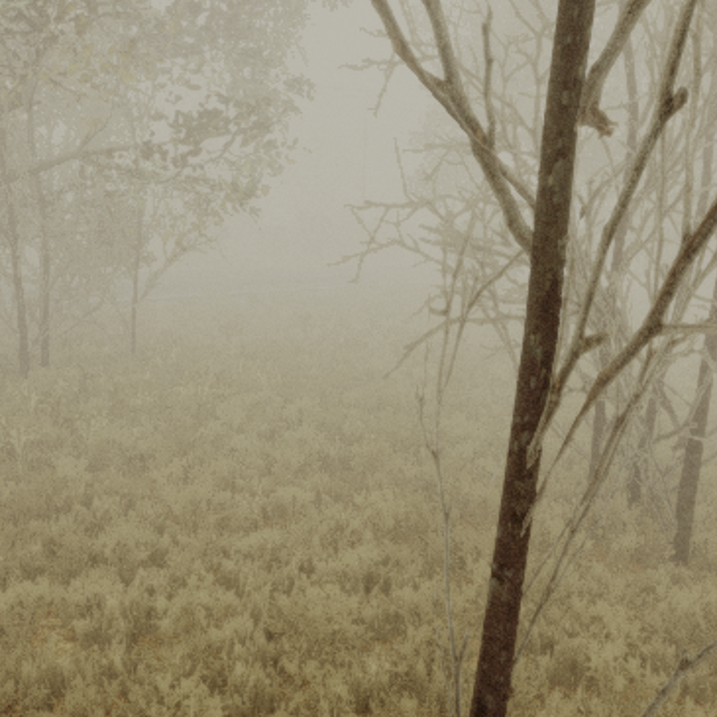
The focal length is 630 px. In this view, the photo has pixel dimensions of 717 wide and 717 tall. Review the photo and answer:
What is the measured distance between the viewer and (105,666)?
4834 mm

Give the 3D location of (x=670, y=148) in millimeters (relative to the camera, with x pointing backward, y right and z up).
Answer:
(-6444, 3371, 2263)

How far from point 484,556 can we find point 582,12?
16.0 feet

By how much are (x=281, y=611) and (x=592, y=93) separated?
4.54 m

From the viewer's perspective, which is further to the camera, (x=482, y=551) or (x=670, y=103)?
(x=482, y=551)

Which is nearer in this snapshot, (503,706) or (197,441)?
(503,706)

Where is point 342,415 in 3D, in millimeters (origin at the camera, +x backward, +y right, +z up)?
(-10422, -222, -923)

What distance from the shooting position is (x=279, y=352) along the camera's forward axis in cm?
1381

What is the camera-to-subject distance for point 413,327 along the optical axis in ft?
56.7

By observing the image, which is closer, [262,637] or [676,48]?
[676,48]

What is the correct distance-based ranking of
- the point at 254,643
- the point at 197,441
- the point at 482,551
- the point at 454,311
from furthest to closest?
the point at 454,311, the point at 197,441, the point at 482,551, the point at 254,643

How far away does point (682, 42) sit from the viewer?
1.29 m

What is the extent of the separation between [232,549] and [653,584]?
13.8 ft

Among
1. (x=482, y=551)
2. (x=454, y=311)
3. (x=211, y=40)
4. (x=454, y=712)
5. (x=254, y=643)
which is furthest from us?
(x=454, y=311)

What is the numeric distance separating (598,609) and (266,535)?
309 cm

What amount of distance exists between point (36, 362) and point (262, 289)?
12.3 metres

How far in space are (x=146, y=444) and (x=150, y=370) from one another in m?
3.82

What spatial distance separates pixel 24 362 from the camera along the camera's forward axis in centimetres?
1144

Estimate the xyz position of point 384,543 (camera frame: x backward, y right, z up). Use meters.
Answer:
(-6.35, 0.28, -1.83)

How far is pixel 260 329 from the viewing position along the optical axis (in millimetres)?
16616

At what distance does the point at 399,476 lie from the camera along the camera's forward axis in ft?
26.1

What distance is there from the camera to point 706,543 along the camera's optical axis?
7.08 metres

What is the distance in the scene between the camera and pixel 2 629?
5.35 m
